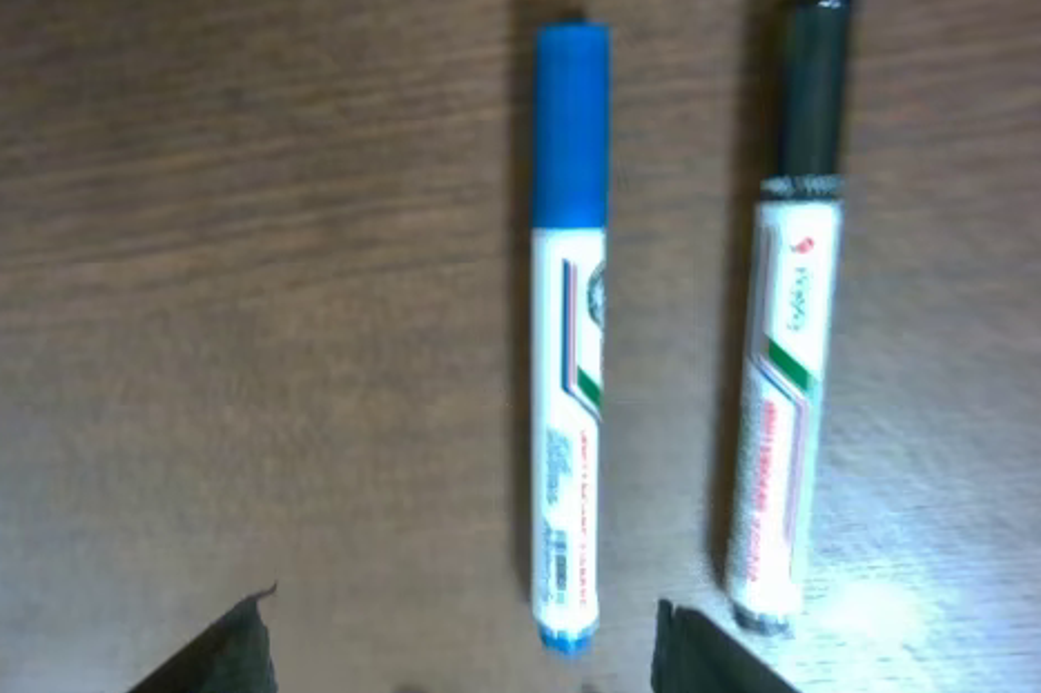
the Sharpie marker near x=571, y=47 span: 13.9 cm.
true width of the Sharpie marker near x=571, y=47: 1.5 cm.
